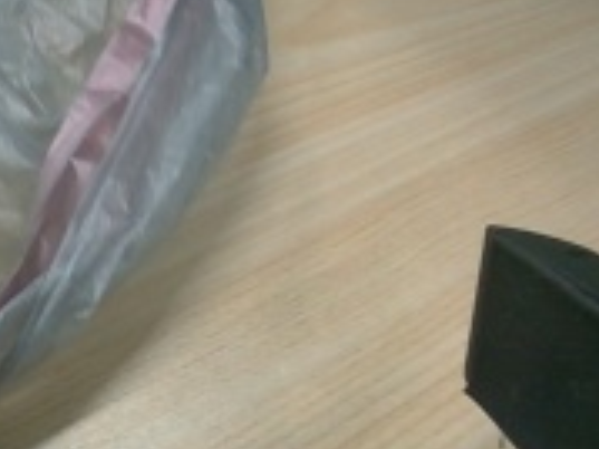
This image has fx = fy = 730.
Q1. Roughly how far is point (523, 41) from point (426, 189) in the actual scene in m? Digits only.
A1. 0.071

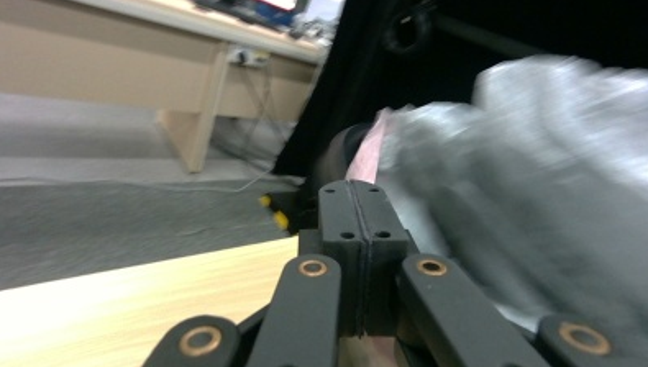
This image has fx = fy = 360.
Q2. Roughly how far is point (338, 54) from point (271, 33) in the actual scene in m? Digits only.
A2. 0.378

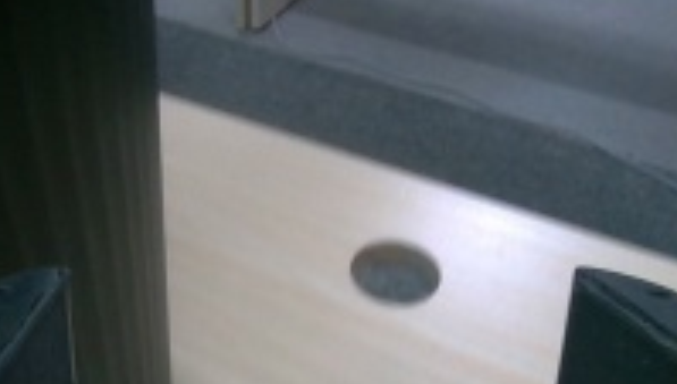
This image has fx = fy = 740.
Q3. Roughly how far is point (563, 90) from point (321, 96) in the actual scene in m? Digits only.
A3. 0.550

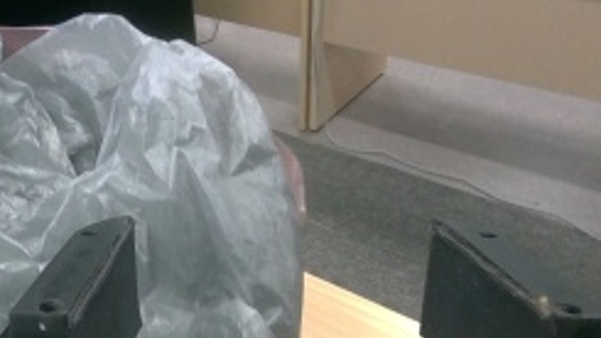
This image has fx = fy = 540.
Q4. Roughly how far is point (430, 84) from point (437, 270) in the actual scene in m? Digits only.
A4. 2.179

